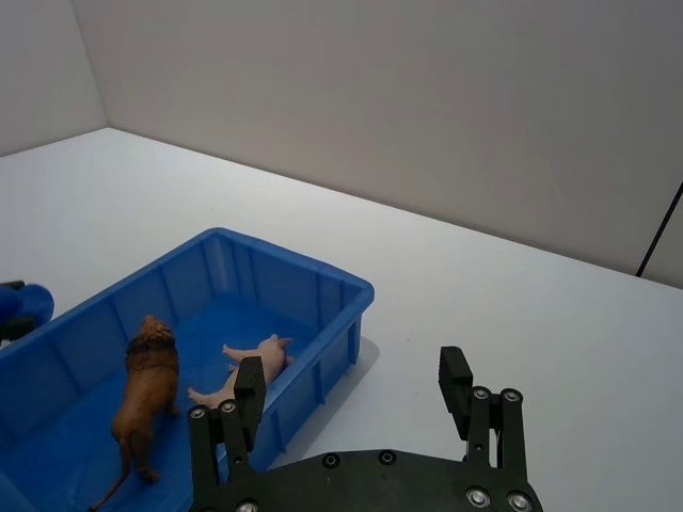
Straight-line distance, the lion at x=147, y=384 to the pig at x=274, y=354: 9 cm.
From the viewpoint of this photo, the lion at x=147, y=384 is 28 cm away.
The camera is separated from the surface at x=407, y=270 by 47 cm.
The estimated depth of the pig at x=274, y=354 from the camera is 33 cm.
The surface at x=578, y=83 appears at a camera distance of 40 cm.
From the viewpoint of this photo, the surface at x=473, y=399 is 15 cm away.
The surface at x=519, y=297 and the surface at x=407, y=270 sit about 12 cm from each other.
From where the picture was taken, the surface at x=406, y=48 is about 48 cm away.
